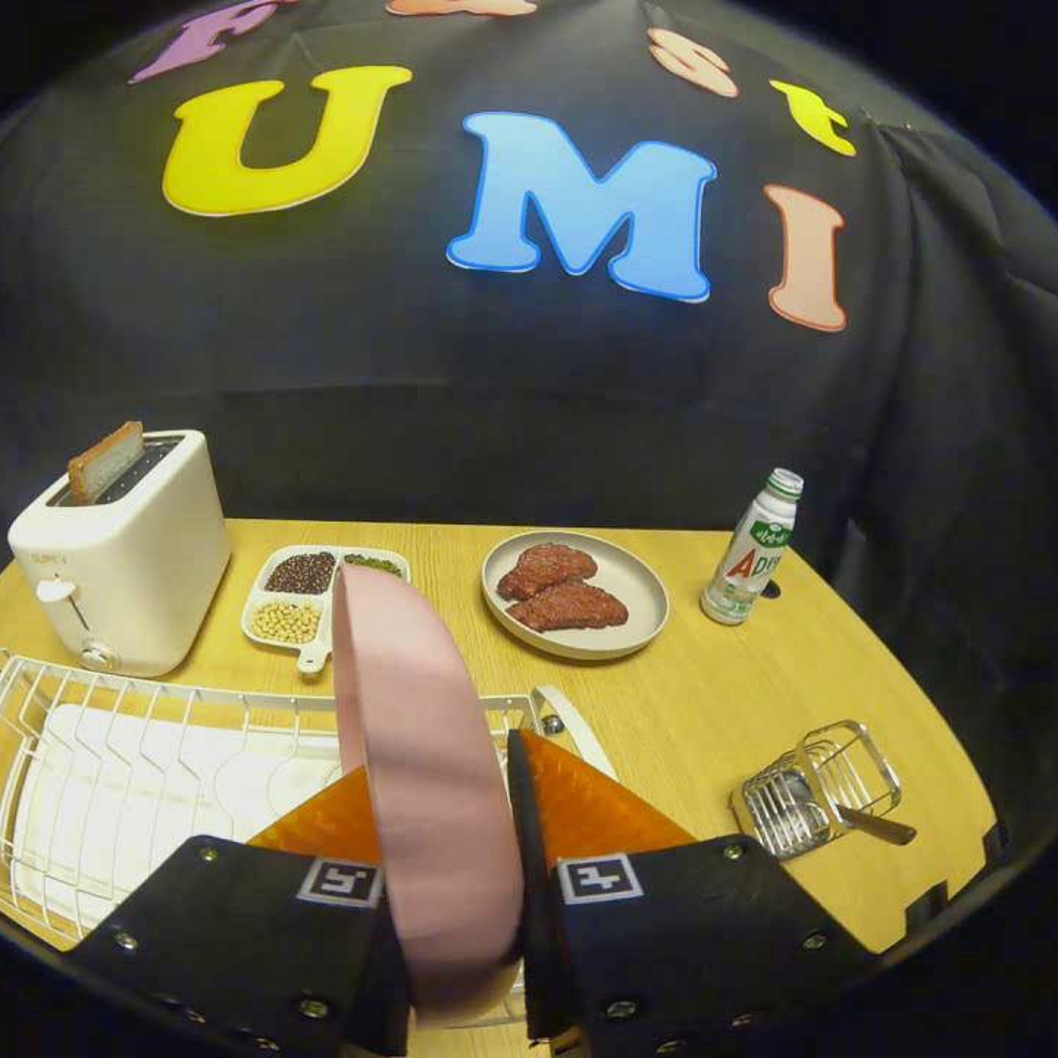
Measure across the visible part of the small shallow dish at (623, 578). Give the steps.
Physical size ≈ 21.6 cm
Edges: (480, 572), (666, 618)
Size in pixels = √((666 − 480)² + (618 − 572)²) = 192 px
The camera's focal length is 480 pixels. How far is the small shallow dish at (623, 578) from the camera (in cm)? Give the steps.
Depth = focal length × physical size ÷ size in pixels = 480 × 21.6 ÷ 192 = 54.0 cm
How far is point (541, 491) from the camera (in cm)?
70.2
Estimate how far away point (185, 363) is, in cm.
51.0
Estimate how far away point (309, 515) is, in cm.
67.1
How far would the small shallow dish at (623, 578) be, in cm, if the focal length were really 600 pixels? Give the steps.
Depth = focal length × physical size ÷ size in pixels = 600 × 21.6 ÷ 192 = 67.5 cm
